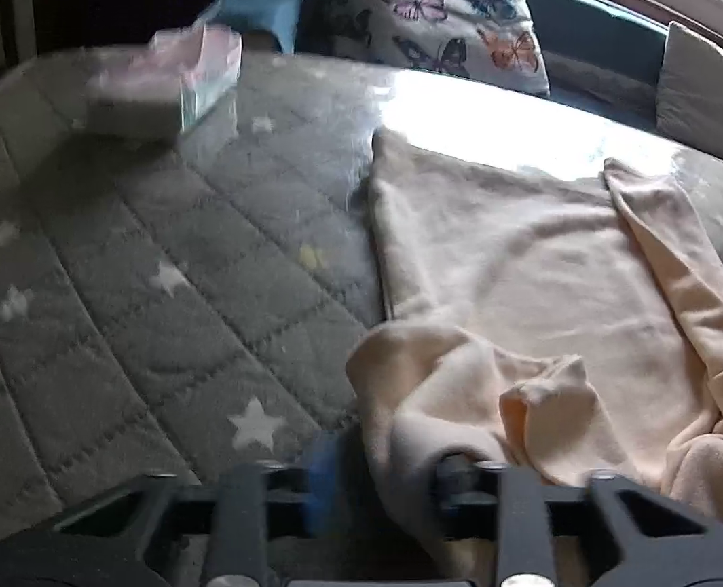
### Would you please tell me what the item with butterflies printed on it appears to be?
It appears to be a cushion.

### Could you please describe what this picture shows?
A pale peach piece of clothing or cloth lies partly crumpled on a grey quilted surface with a star pattern, with a small pink and white box and some cushions behind it and a black gripper in the foreground.

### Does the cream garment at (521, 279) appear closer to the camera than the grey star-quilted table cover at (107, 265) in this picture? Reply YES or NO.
NO.

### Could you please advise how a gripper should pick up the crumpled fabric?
Gently pinch a raised fold of the fabric and lift it slowly so that it doesn't slip or snag.

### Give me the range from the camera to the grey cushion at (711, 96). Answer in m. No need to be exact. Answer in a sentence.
The distance from the camera to the grey cushion at (711, 96) is 1.55 m.

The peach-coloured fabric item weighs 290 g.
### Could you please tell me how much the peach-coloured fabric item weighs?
The peach-coloured fabric item weighs 290 g.

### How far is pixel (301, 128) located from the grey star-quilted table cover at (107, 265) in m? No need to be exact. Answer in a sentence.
The actual distance between pixel (301, 128) and the grey star-quilted table cover at (107, 265) is close to 0.20 m.

